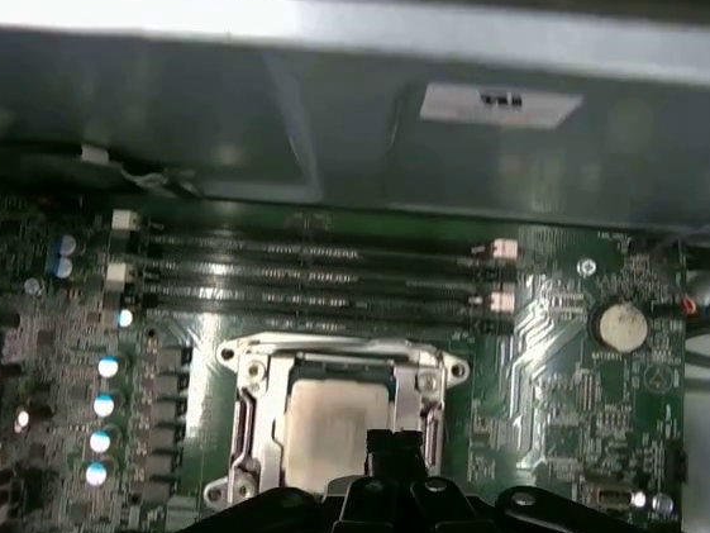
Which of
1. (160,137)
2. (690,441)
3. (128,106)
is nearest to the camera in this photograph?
(128,106)

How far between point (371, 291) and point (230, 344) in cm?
6.1

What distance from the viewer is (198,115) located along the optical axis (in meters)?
0.125

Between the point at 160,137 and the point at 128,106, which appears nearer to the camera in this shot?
the point at 128,106

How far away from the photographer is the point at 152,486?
0.199m

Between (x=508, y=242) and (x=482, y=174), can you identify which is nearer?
(x=482, y=174)

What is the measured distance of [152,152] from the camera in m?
0.165

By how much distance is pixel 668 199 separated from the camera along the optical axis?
161 mm

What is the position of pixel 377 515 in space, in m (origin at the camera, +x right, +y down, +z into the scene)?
(0.005, 0.051, 0.102)

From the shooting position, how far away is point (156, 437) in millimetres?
196

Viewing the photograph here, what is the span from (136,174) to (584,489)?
0.703ft

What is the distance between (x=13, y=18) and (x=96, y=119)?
0.052 meters

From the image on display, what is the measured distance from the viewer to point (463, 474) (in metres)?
0.203

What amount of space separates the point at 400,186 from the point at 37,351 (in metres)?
0.160

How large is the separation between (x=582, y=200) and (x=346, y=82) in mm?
112

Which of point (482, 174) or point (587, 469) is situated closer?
point (482, 174)

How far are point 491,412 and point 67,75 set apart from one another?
0.600 feet

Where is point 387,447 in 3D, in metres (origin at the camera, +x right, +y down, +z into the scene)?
(0.009, 0.050, 0.140)

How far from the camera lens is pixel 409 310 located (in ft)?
0.674

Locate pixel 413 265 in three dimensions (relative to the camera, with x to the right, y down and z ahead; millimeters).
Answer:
(24, -1, 207)

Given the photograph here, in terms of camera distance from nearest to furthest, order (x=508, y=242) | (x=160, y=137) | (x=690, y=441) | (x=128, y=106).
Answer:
(x=128, y=106) → (x=160, y=137) → (x=508, y=242) → (x=690, y=441)

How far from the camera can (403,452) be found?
13.6 centimetres

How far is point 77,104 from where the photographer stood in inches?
4.93
